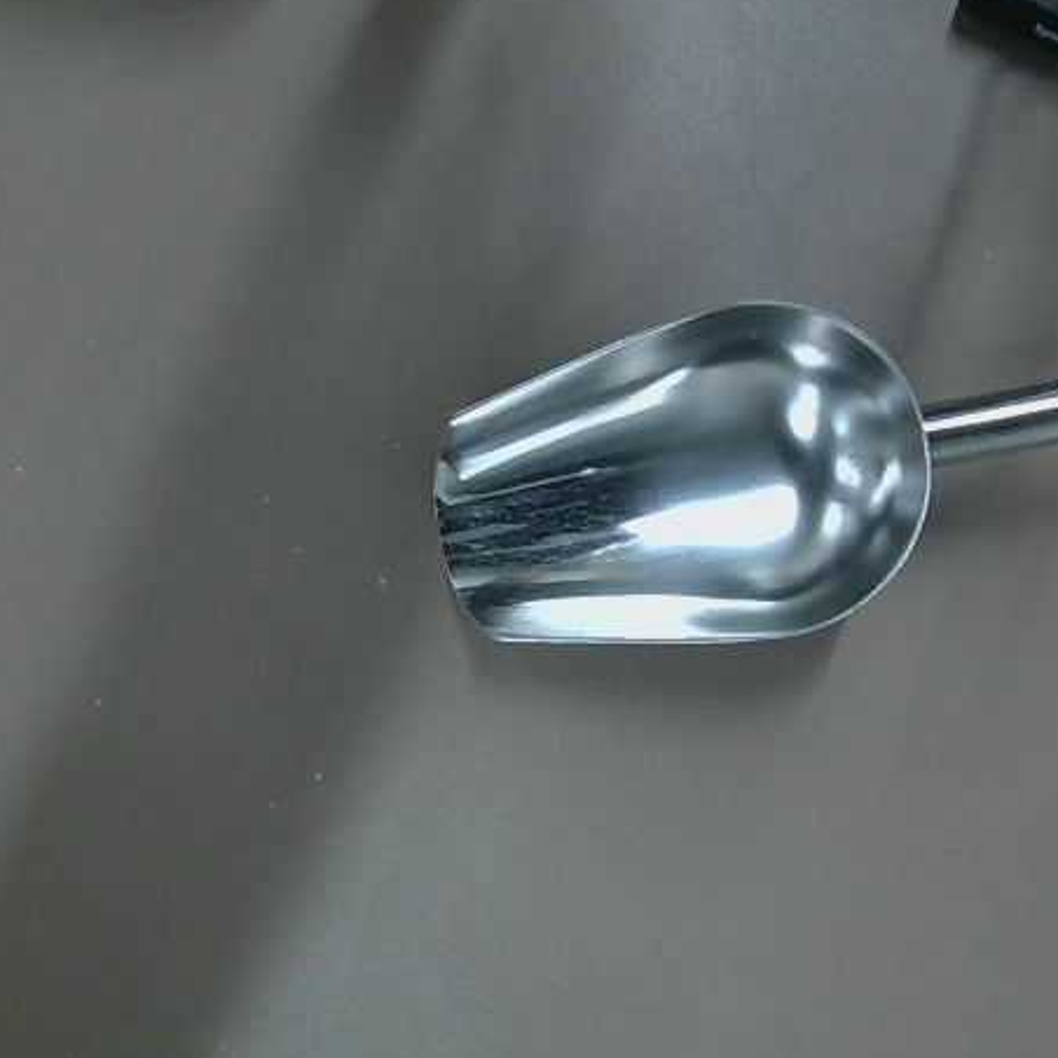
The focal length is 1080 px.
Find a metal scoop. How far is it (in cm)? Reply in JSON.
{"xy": [682, 481], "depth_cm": 32.4}
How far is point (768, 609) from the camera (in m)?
0.322
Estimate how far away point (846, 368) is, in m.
0.309
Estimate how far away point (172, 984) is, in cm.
32.8
